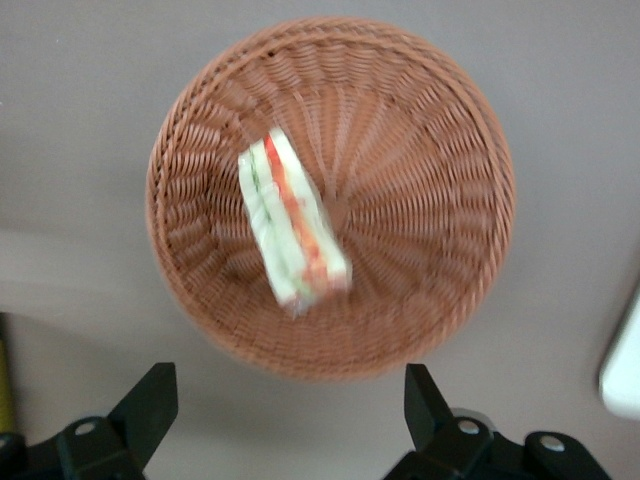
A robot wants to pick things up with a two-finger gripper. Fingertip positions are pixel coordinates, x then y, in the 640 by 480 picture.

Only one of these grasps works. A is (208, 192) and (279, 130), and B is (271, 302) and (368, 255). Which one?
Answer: B

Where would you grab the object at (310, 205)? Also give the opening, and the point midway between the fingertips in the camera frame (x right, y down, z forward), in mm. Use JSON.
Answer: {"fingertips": [[254, 273], [345, 220]], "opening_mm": 75, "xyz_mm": [-17, 2, 272]}

